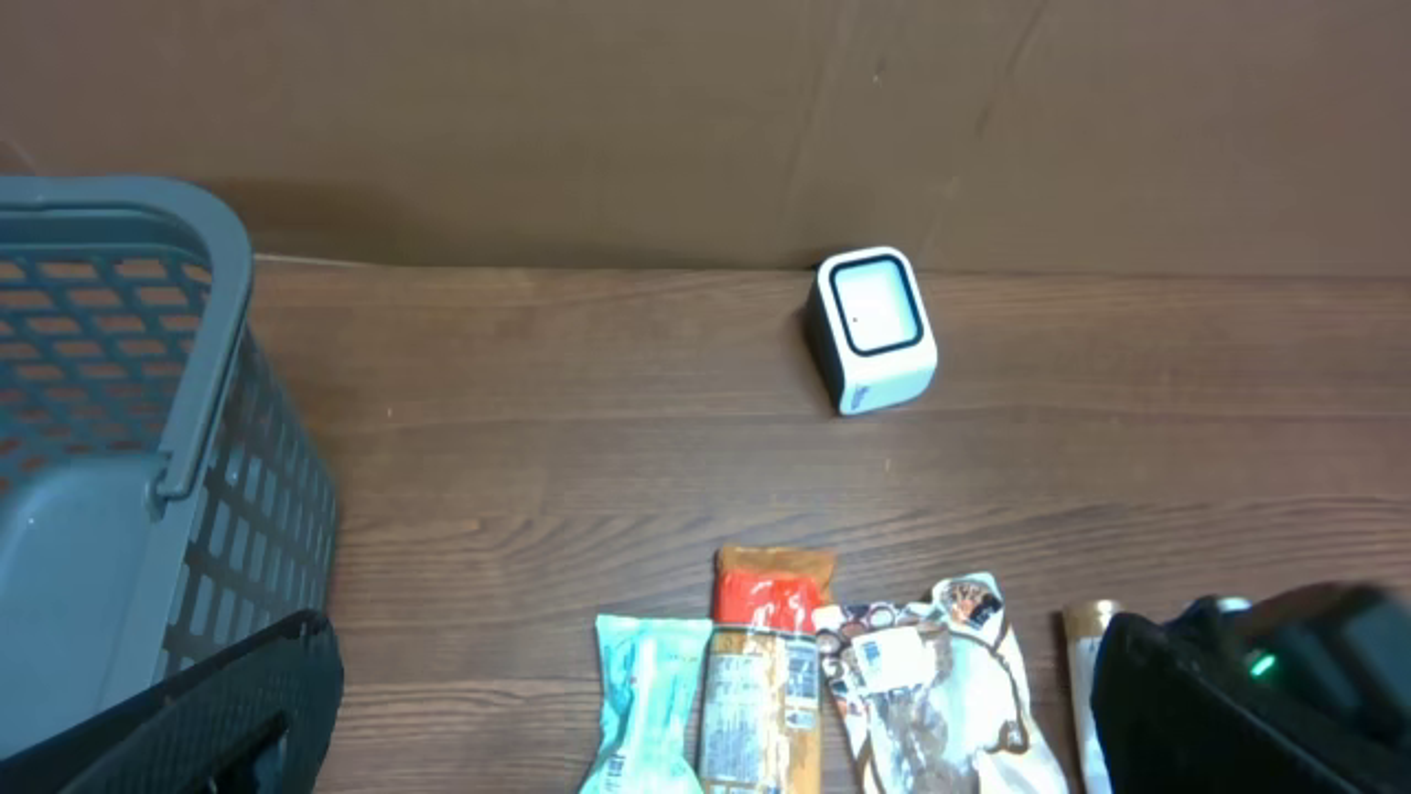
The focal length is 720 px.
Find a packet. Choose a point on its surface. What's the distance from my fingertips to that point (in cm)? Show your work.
Where the fingertips would meet: at (703, 652), depth ~ 9.5 cm
Packet: at (922, 662), depth ~ 52.4 cm
Forward = object depth - fingertip depth = 52.4 - 9.5 = 42.9 cm
Right of the fingertips ~ 15.7 cm
Down from the fingertips ~ 16.0 cm
Straight-line distance = sqrt(forward**2 + right**2 + down**2) = sqrt(42.9**2 + 15.7**2 + 16.0**2) = 48.4 cm
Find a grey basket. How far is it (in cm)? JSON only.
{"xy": [168, 514], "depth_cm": 30.1}
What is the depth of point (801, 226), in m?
0.681
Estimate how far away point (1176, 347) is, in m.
0.727
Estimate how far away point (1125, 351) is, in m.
0.717
